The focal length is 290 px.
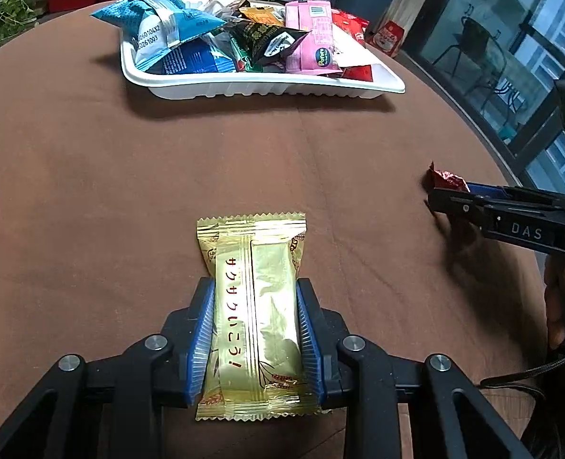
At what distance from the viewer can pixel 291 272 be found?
0.380ft

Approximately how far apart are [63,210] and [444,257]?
22.6 centimetres

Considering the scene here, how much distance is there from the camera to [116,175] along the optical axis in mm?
133

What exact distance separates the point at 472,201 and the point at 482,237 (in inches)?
2.41

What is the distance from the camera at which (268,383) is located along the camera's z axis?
9.0 cm

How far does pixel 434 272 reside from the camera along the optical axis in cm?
16.8

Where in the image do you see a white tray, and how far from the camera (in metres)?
[263,89], 0.203 metres

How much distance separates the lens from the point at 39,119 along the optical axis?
0.435 feet

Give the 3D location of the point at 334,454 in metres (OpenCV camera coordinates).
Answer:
(0.024, 0.095, 0.096)

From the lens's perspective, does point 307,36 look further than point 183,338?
Yes

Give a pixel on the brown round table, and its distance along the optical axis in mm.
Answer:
[73, 194], 119 mm

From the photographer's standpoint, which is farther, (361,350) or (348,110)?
(348,110)

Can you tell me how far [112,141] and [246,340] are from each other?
0.430 feet

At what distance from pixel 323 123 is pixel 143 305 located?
0.578 ft

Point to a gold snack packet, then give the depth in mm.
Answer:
[258,327], 100 mm

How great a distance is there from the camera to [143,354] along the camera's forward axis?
6.8cm

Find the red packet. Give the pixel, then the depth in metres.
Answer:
(446,180), 0.209 metres

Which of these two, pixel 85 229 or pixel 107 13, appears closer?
pixel 85 229

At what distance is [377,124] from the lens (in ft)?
0.787

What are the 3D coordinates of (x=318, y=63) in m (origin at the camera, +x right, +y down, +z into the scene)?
(0.032, -0.137, 0.217)

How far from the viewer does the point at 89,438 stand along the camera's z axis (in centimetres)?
4.8
